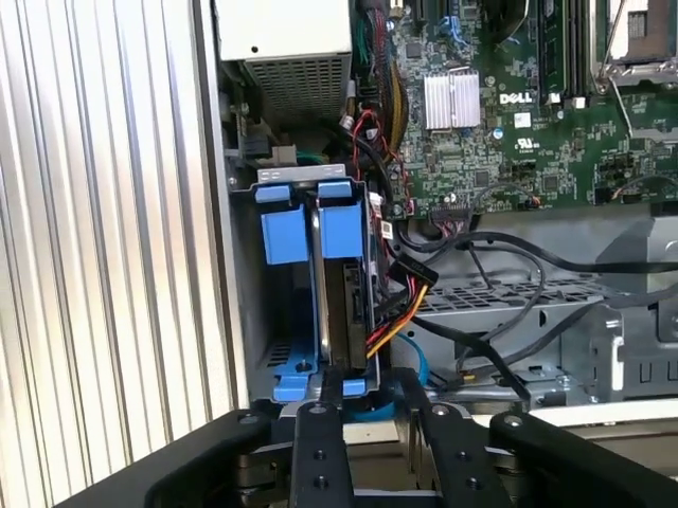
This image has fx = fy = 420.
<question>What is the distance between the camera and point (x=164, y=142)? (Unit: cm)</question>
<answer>36.2</answer>
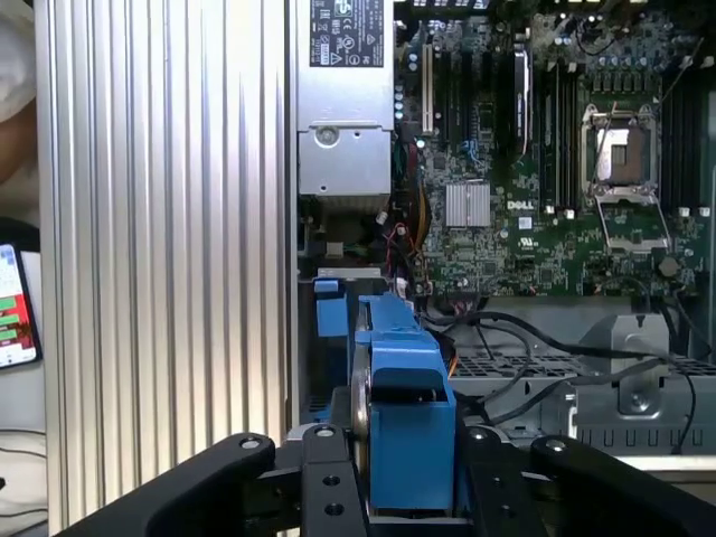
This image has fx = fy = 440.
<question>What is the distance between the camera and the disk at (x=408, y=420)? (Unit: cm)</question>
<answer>11.5</answer>
